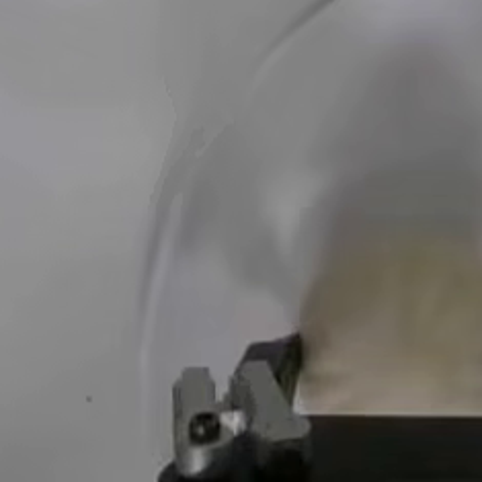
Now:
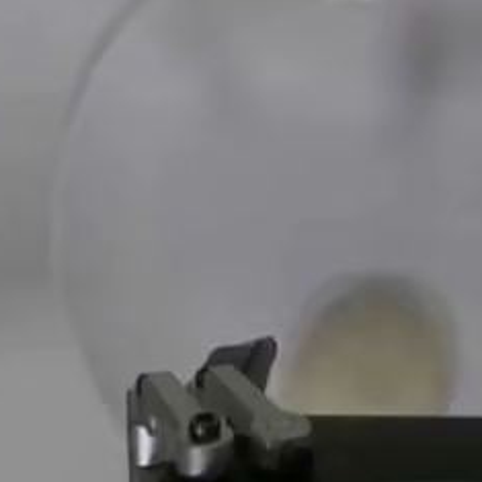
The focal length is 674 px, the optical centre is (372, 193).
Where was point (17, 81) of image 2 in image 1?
[76, 242]
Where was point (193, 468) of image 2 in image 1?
on the gripper
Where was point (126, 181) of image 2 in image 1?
[226, 356]
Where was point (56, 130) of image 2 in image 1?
[131, 299]
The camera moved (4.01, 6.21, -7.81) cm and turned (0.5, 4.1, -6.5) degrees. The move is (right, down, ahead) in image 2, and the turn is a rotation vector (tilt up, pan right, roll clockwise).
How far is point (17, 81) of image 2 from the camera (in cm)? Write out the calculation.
Match in image 1: (76, 242)
Lens distortion: small
With the camera's turn undone = (76, 242) rotated by (-0.5, -4.1, 6.5) degrees = (12, 212)
Shift in y = 212 - 81 = 131 px
Pixels from centre = 212 - 193 = 19 px
Depth = (focal length * move down - pixels from centre * move ahead) / shift = (674 * 6.21 - 19 * (-7.81)) / 131 = (4185.54 - (-148.39)) / 131 = 4333.93 / 131 = 33.1 cm
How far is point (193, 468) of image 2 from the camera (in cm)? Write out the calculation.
Match in image 1: it moves with the camera, so can't triangulate
Depth ~ 13.9 cm
